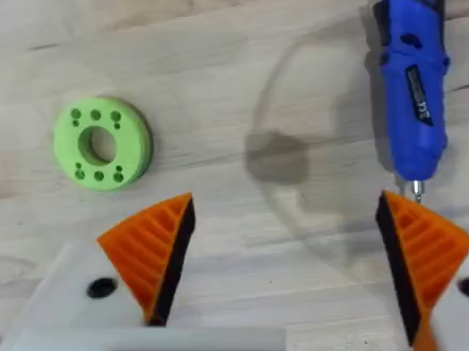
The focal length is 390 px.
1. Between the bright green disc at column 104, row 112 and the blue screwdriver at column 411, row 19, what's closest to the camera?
The blue screwdriver
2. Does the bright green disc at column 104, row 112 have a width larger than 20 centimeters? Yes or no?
No
